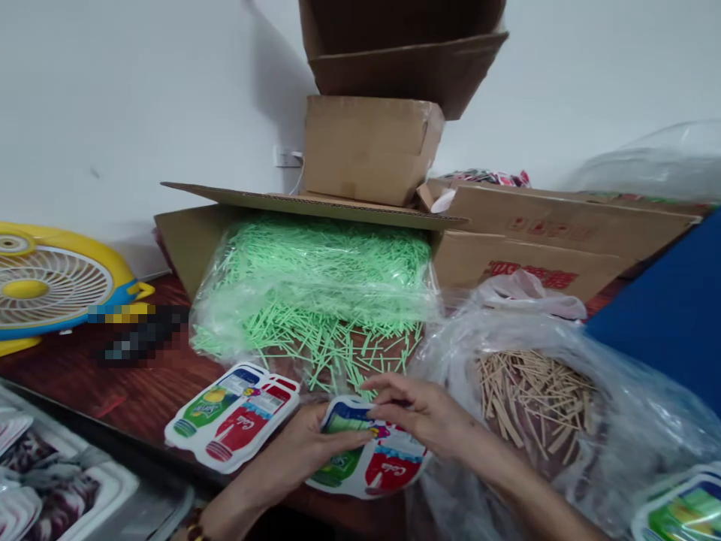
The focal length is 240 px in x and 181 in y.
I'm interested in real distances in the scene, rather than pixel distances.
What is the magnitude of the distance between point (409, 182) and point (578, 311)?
0.679 m

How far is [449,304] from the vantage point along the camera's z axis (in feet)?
1.688

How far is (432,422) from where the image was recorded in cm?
21.2

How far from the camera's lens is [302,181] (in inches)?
38.82

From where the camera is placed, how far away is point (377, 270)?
0.574 metres

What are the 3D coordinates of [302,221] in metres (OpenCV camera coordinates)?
(-0.159, -0.180, 0.655)

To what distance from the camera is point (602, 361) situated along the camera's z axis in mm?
419

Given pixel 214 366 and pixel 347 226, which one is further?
pixel 347 226

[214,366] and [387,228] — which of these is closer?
[214,366]

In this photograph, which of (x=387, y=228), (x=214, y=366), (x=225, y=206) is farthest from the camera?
(x=387, y=228)

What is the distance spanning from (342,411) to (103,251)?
564 mm

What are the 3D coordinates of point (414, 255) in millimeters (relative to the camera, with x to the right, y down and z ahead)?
(138, -50, 597)

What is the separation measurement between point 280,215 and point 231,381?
1.693 feet

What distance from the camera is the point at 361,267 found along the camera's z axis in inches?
22.21

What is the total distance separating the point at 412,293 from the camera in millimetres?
557

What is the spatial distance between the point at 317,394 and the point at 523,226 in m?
0.654

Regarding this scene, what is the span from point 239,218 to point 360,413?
0.576 meters

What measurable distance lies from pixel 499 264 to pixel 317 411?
64.0 centimetres

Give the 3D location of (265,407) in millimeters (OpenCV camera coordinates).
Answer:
(-142, 273, 352)

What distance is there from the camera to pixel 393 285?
1.835 feet

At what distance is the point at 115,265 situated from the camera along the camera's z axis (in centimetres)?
46.7

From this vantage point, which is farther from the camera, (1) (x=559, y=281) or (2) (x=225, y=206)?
(1) (x=559, y=281)

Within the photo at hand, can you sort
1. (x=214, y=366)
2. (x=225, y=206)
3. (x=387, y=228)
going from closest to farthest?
(x=214, y=366) → (x=225, y=206) → (x=387, y=228)
